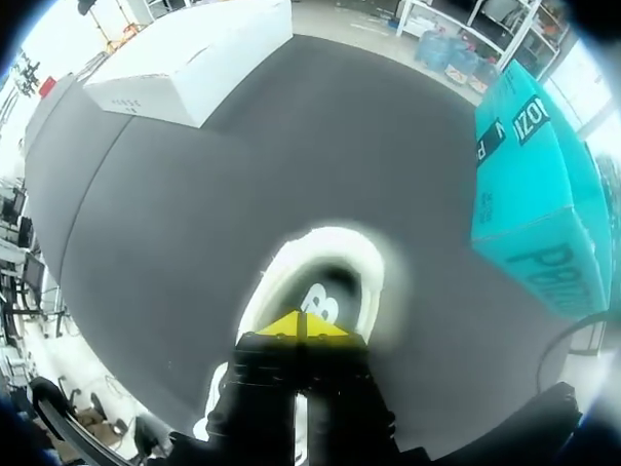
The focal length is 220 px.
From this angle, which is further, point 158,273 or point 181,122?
point 181,122

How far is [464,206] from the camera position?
0.753 ft

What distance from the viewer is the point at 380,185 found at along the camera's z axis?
0.760 ft

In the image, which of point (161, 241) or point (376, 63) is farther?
point (376, 63)

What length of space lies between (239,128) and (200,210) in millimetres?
117

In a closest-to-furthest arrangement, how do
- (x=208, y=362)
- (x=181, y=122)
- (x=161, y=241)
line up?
(x=208, y=362) → (x=161, y=241) → (x=181, y=122)

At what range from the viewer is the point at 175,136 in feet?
0.803

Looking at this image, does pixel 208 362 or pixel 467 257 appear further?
pixel 467 257

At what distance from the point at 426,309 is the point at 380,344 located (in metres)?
0.064

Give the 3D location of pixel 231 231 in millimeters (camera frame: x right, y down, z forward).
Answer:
(-83, -2, 217)

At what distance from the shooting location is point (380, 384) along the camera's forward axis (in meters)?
0.184

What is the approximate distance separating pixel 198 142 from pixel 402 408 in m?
0.421

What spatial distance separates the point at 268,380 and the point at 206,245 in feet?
0.599

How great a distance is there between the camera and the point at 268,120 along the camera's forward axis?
0.249m

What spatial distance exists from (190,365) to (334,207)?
0.789ft

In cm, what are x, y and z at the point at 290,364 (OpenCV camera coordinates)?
(-0.7, 4.8, 6.9)

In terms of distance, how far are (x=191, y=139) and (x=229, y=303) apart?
218 millimetres

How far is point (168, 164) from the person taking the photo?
234mm

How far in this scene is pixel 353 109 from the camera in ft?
0.840

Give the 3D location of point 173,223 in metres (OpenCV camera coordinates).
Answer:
(-0.159, -0.012, 0.217)

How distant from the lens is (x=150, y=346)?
7.24 inches

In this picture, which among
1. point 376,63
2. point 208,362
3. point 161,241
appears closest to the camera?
point 208,362

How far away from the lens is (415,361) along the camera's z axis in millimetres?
190
